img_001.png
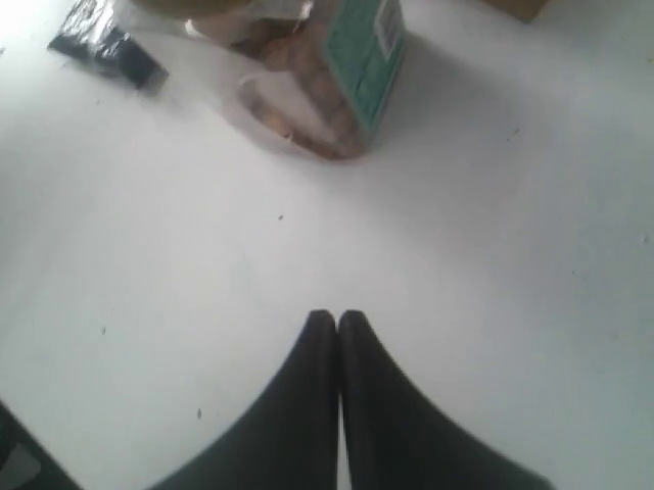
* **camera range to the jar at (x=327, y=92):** 229 mm
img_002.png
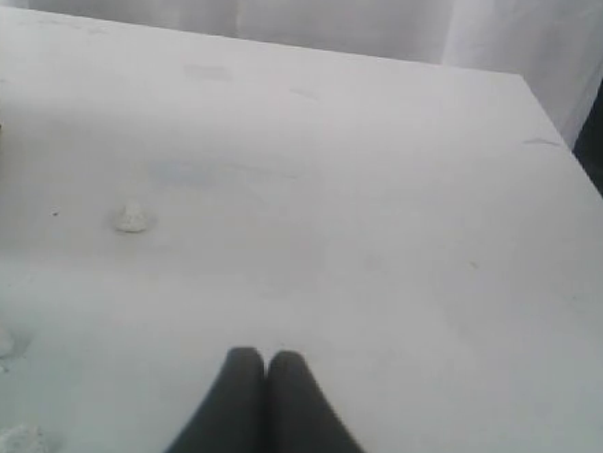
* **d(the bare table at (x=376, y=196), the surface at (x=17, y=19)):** 449 mm
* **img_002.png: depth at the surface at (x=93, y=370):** 325 mm
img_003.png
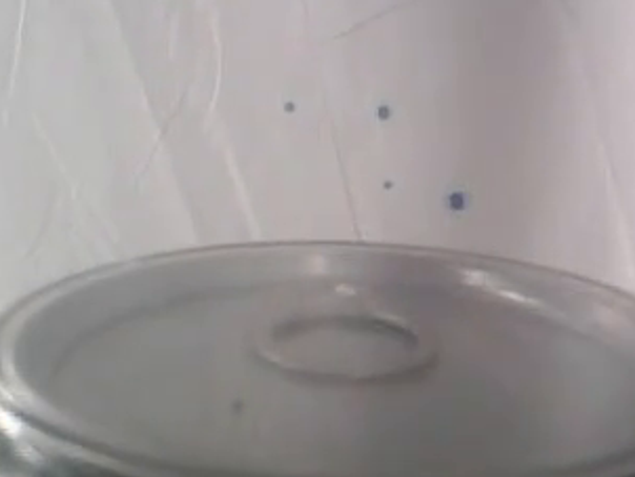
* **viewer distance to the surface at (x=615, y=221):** 505 mm
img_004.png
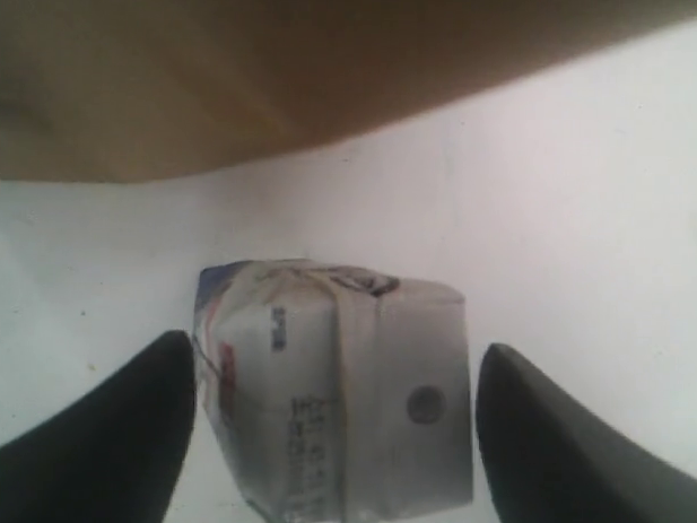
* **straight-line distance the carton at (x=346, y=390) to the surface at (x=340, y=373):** 3 mm
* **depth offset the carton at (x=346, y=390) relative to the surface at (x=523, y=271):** -146 mm
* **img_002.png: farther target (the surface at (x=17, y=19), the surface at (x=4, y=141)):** the surface at (x=17, y=19)
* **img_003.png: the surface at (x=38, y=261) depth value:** 693 mm
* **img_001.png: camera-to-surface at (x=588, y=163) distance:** 278 mm
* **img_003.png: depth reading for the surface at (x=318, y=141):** 570 mm
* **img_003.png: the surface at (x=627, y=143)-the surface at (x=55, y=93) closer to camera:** the surface at (x=627, y=143)
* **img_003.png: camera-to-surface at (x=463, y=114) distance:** 525 mm
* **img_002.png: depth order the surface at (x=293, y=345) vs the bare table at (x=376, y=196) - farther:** the bare table at (x=376, y=196)
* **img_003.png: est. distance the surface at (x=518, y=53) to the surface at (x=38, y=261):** 357 mm
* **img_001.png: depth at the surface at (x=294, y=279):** 305 mm
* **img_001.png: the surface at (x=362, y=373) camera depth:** 90 mm
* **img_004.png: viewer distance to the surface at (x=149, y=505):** 99 mm
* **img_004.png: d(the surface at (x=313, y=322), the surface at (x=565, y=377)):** 191 mm
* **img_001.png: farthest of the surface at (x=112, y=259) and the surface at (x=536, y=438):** the surface at (x=112, y=259)
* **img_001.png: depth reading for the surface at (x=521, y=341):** 262 mm
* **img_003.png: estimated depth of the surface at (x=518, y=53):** 502 mm
